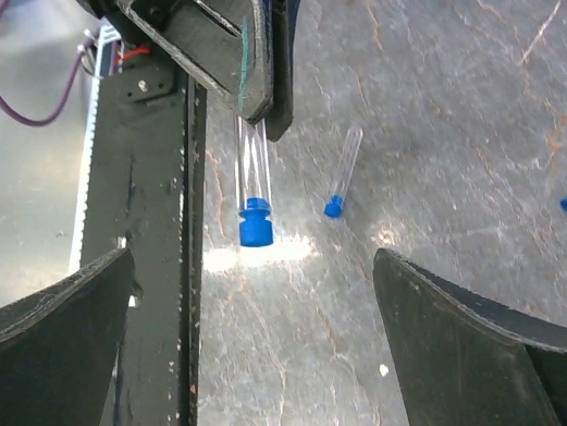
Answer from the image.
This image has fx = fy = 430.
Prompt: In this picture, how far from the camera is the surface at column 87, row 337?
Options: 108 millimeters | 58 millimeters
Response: 108 millimeters

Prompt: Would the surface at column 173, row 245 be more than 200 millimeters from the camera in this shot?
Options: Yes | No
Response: Yes

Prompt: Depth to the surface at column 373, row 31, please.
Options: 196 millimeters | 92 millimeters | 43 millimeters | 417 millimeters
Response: 417 millimeters

